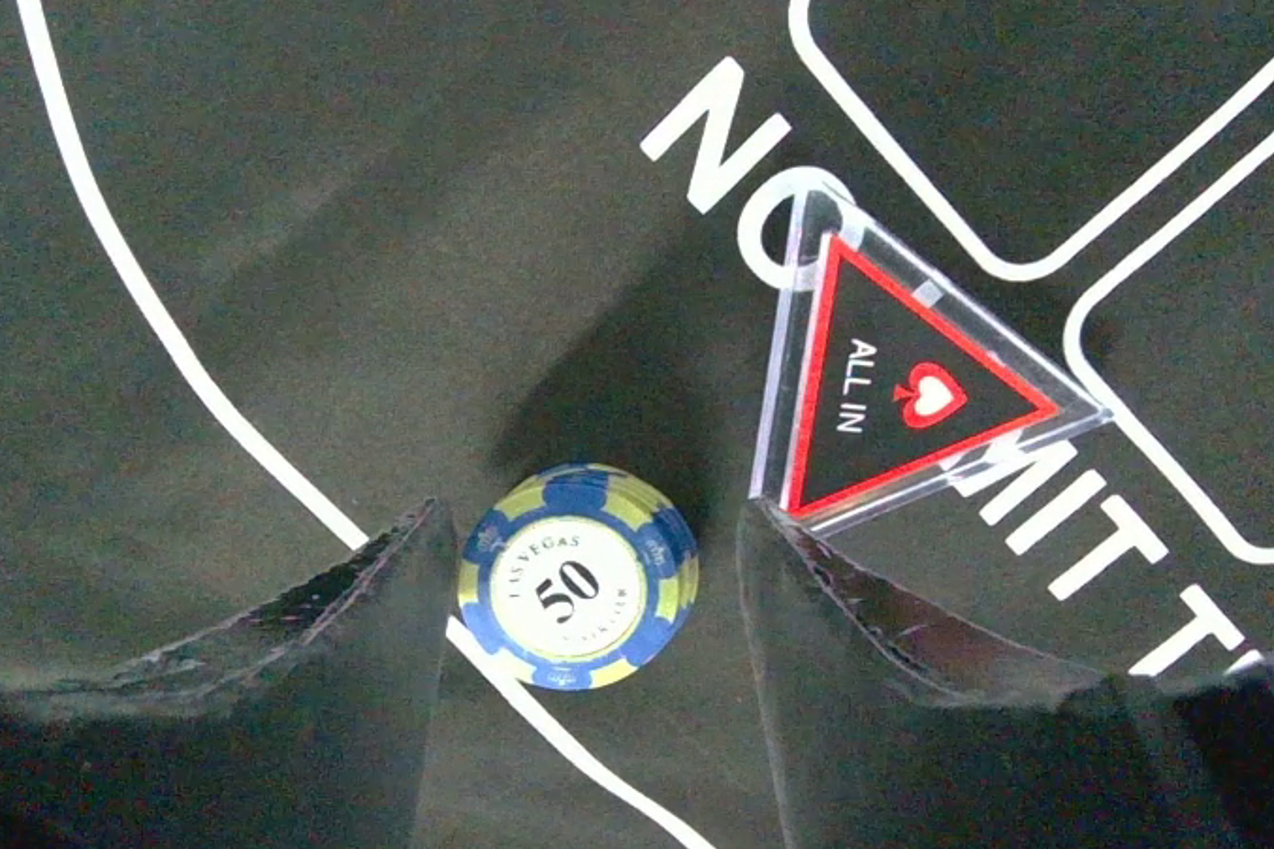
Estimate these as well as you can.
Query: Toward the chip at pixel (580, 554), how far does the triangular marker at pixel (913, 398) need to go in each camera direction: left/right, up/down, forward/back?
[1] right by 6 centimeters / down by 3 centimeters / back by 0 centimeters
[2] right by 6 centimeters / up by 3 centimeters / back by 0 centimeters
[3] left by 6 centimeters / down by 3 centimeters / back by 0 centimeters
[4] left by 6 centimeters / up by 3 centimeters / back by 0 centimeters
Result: [3]
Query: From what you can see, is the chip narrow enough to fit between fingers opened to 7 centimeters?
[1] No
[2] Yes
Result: [2]
